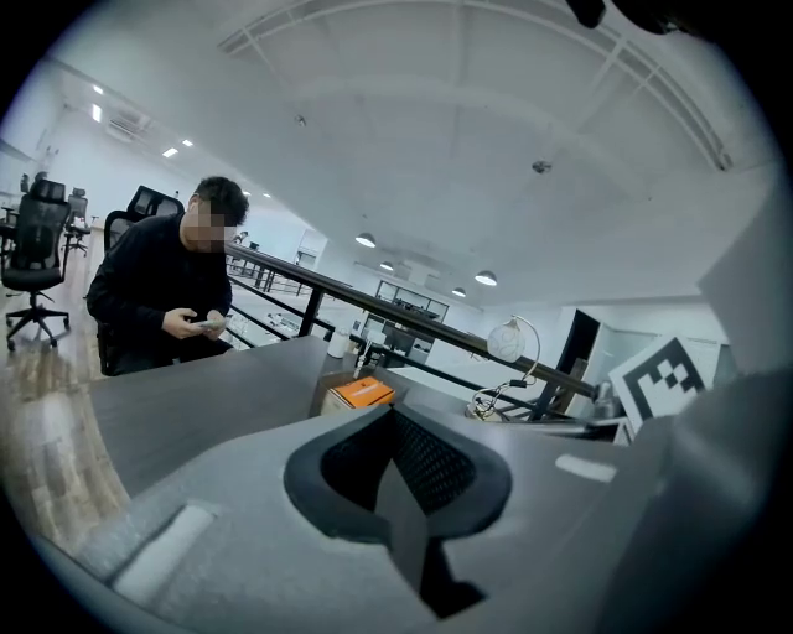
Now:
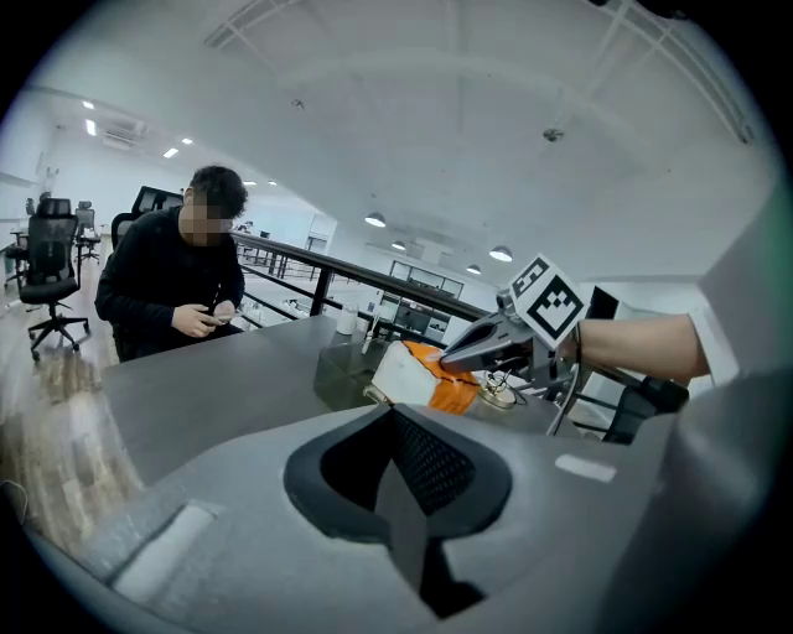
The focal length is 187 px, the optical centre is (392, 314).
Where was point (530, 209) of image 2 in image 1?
[515, 236]
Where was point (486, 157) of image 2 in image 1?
[475, 186]
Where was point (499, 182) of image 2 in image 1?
[487, 210]
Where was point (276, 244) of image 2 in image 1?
[265, 257]
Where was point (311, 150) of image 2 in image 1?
[308, 167]
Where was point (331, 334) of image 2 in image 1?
[322, 357]
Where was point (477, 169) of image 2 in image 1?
[466, 196]
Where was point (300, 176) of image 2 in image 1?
[295, 191]
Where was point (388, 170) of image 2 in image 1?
[381, 192]
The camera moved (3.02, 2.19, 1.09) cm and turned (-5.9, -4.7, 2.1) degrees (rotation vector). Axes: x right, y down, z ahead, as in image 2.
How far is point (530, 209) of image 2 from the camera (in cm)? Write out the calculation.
Match in image 1: (515, 236)
Lens distortion: too large to triangulate
Depth: about 291.3 cm
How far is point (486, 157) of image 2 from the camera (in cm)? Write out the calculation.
Match in image 1: (475, 186)
Lens distortion: too large to triangulate
Depth: about 234.0 cm
